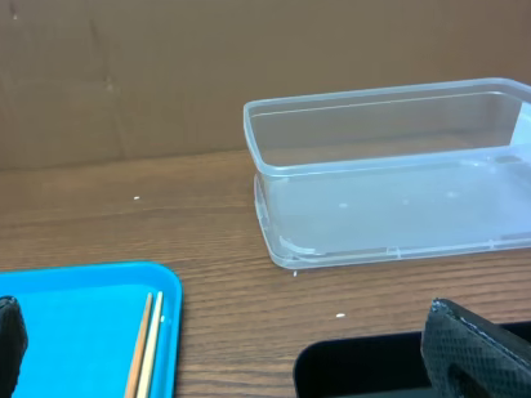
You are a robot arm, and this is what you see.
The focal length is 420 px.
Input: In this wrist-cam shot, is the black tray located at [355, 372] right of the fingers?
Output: Yes
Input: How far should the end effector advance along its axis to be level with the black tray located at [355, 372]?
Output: 11.2 cm
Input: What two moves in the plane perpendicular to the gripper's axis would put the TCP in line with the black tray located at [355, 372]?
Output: 8.3 cm right, 15.4 cm down
